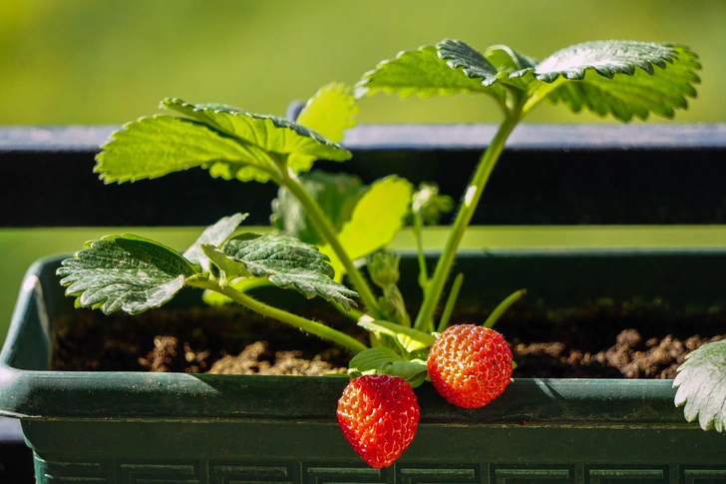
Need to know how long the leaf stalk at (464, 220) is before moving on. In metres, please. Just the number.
0.095
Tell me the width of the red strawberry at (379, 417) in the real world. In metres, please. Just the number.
0.028
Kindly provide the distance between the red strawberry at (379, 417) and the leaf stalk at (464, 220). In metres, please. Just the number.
0.124
